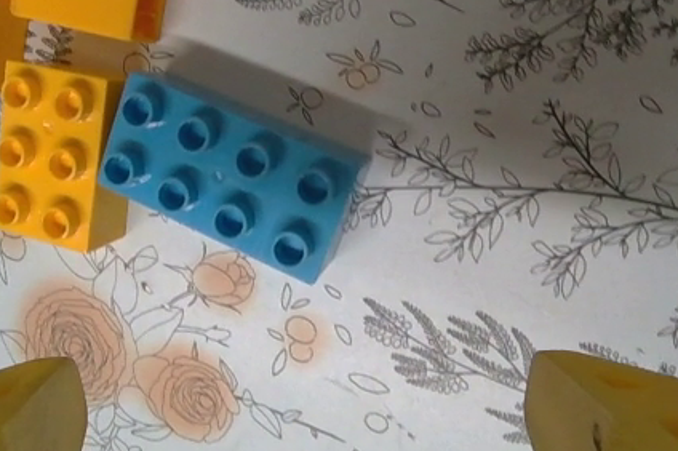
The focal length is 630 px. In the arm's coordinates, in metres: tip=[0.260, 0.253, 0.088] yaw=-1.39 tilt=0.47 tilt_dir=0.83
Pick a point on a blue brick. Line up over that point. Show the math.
Blue brick: pixel (232, 178)
Going straight down, the gripper lands at: (383, 259)
Offset right in the picture ≈ -0.033 m
Offset up in the picture ≈ 0.023 m
Picture right, in the arm's axes = (cos(yaw), sin(yaw)) = (cos(-1.39), sin(-1.39)) = (0.180, -0.984)
Picture up, in the arm's axes = (-sin(yaw), cos(yaw)) = (0.984, 0.180)
Move = offset right · picture right + offset up · picture up = -0.033 · (0.180, -0.984) + 0.023 · (0.984, 0.180) = (0.017, 0.037) m
Target = tip + move = (0.260, 0.253) + (0.017, 0.037) = (0.277, 0.290) m
Distance to move = √(0.017² + 0.037²) = 0.041 m
Lined up already (within 0.02 m)? 0.041 ≥ 0.02, so no
